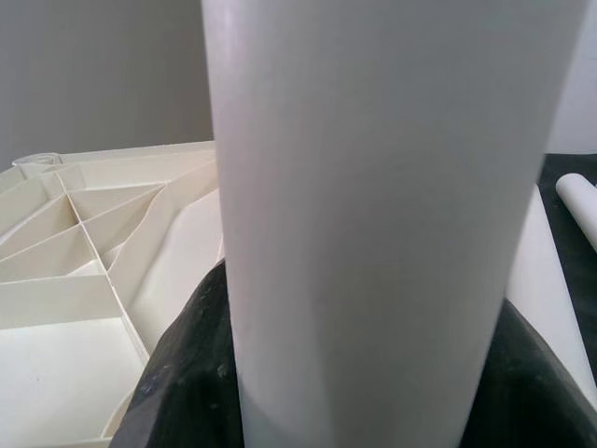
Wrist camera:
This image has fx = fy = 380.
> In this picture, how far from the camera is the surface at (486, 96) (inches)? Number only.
1.7
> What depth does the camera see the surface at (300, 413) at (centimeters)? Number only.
5.7
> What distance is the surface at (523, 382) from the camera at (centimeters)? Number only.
5.7
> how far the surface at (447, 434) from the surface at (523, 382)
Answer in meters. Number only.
0.014
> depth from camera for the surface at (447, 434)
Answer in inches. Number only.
2.3
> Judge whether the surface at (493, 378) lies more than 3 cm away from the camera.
yes
